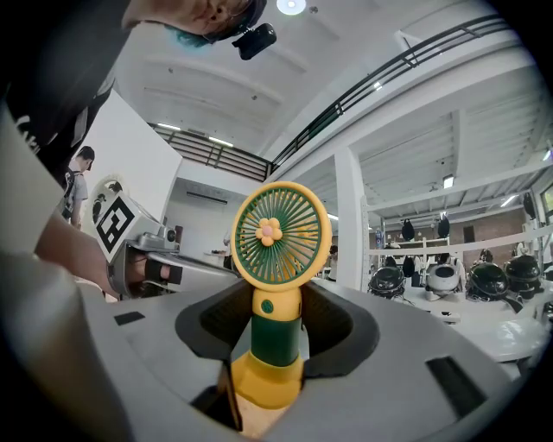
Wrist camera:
Q: Distance of pixel (174, 156) from the lens?
A: 126 centimeters
Q: Guess how far pixel (333, 211) is from the lens.
A: 430 centimeters
Q: which of pixel (208, 254) and pixel (339, 282) does the camera see from farther away
A: pixel (208, 254)
Q: Determine whether pixel (343, 167) or pixel (227, 123) is closer to the camera.
A: pixel (343, 167)
Q: Say the depth of pixel (395, 195).
A: 259 centimeters
